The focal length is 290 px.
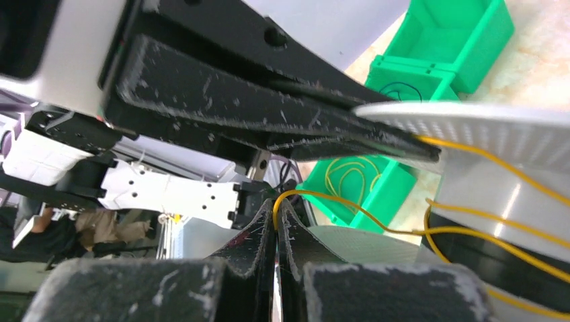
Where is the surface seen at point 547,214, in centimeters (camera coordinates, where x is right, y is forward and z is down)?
(9.3, 10.2, 1.8)

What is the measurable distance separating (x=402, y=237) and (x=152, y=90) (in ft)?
1.281

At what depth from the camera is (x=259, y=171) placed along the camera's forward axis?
169 millimetres

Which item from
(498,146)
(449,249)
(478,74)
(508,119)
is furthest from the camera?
(478,74)

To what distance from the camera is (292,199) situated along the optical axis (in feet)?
1.889

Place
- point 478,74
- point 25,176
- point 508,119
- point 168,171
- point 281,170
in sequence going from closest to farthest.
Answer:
point 508,119 → point 25,176 → point 478,74 → point 281,170 → point 168,171

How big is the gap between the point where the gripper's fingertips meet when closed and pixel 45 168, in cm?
32.0

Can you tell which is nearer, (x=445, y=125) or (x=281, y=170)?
(x=445, y=125)

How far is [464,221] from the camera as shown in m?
0.123

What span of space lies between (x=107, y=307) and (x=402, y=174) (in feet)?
1.311

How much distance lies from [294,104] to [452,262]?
9.5cm

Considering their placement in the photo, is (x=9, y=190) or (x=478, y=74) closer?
(x=9, y=190)

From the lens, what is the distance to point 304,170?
60.7 centimetres

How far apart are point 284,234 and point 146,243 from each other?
10.688 ft

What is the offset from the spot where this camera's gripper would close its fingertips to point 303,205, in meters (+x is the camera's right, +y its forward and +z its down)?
(0.039, 0.412, 0.062)

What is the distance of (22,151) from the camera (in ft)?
0.972

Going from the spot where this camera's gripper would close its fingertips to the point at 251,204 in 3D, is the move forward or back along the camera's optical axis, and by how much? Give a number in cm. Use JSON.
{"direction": "forward", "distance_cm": 31.5}

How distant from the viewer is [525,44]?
37.8 cm

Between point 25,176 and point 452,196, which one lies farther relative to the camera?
point 25,176

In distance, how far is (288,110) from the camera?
0.112m

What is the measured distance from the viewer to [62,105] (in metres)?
0.100

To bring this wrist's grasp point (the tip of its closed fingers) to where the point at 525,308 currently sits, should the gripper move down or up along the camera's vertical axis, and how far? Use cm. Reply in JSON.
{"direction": "down", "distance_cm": 3.1}

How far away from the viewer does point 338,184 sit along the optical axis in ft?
1.687

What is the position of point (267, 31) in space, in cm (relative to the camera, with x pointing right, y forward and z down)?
(-0.7, 10.9, -5.0)

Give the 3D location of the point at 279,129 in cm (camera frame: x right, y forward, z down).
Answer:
(-0.2, 11.4, -1.3)

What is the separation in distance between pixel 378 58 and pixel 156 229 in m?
3.017

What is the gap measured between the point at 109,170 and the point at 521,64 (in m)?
0.577
